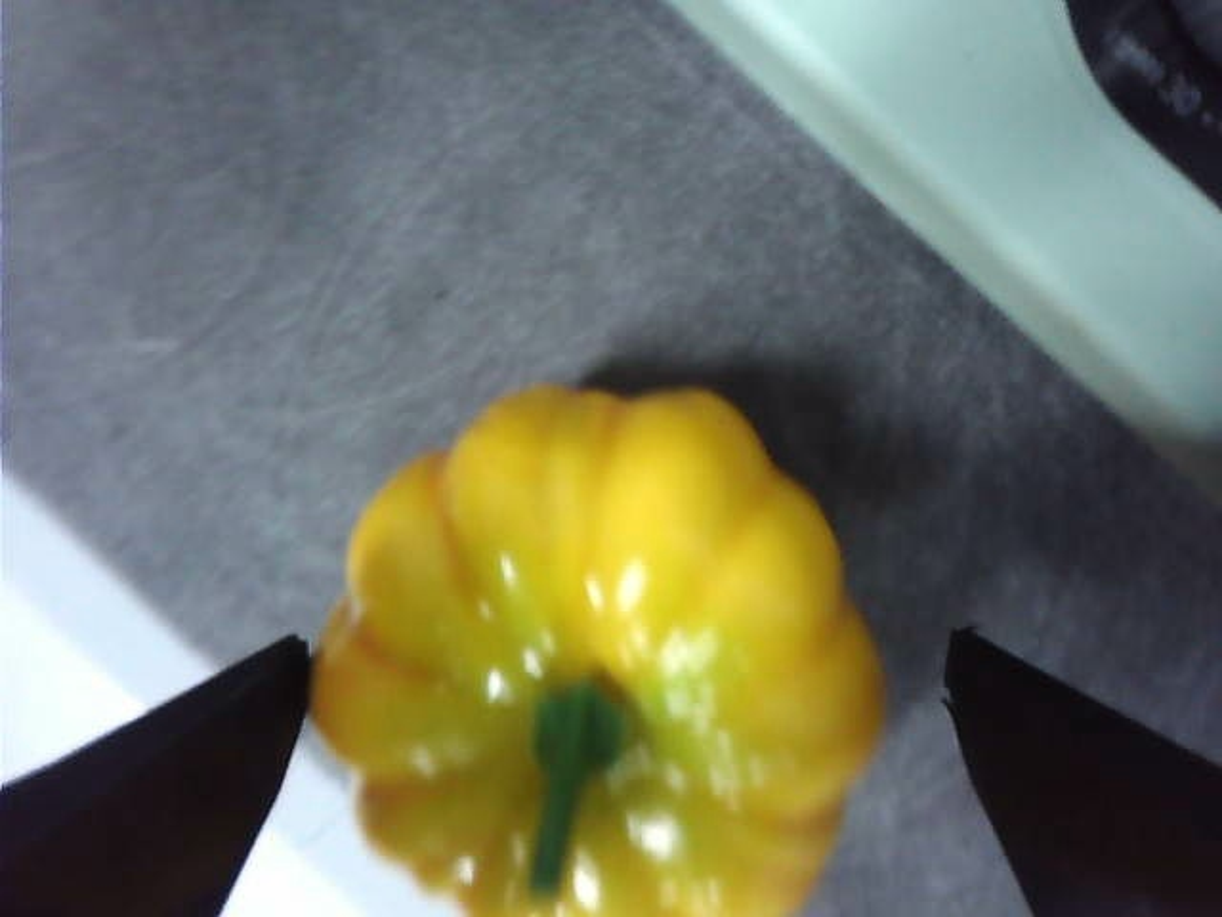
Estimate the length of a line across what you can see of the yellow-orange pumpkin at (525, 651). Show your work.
Physical size ≈ 7.6 cm
Edge pixels: (317, 651), (875, 651)
Apparent size = 875 - 317 = 558 px
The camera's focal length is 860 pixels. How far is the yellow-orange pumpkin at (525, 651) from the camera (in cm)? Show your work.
Distance = focal length * physical size / apparent size = 860 * 7.6 / 558 = 11.7 cm
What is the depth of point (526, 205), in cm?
15.4
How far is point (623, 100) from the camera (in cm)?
15.0
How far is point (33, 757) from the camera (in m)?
0.186
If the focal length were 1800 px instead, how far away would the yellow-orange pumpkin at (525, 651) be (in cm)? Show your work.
Distance = focal length * physical size / apparent size = 1800 * 7.6 / 558 = 24.5 cm
